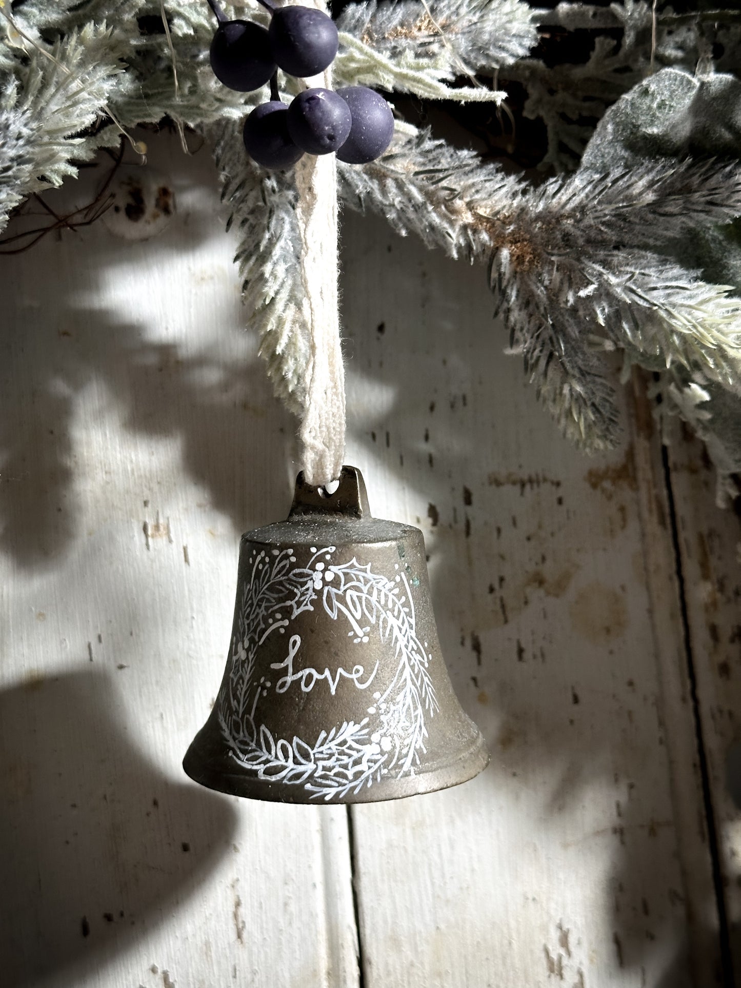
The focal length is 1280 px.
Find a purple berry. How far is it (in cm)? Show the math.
Position in the image: (365, 125)
Edge pixels: (364, 164), (366, 86)
Size in pixels = √((366 − 364)² + (164 − 86)²) = 78 px
True size ≈ 1.6 cm
Depth = focal length × true size ÷ size in pixels = 1280 × 1.6 ÷ 78 = 26.3 cm
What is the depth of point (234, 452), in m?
0.347
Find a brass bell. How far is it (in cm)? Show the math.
Position in the image: (334, 665)
Edge pixels: (337, 801), (343, 469)
Size in pixels = √((343 − 337)² + (801 − 469)²) = 332 px
True size ≈ 7.3 cm
Depth = focal length × true size ÷ size in pixels = 1280 × 7.3 ÷ 332 = 28.1 cm
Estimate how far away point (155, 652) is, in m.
0.337
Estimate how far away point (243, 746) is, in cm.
28.0
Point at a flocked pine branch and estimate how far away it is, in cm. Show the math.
Position in the image: (268, 261)
Edge pixels: (230, 121), (299, 411)
Size in pixels = √((299 − 230)² + (411 − 121)²) = 298 px
True size ≈ 7.0 cm
Depth = focal length × true size ÷ size in pixels = 1280 × 7.0 ÷ 298 = 30.1 cm
